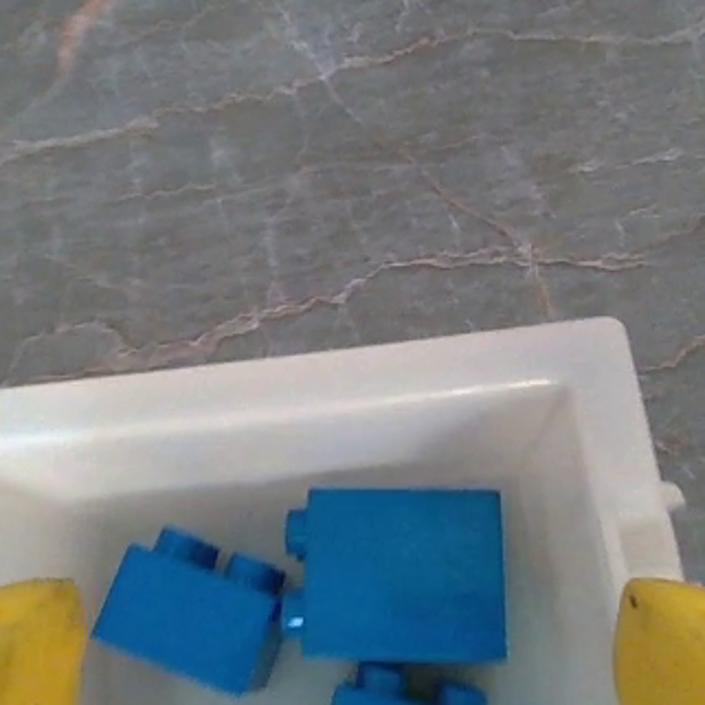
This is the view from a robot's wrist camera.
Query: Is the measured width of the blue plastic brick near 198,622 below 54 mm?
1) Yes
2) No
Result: 1
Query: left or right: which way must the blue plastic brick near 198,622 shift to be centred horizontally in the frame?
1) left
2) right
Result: 2
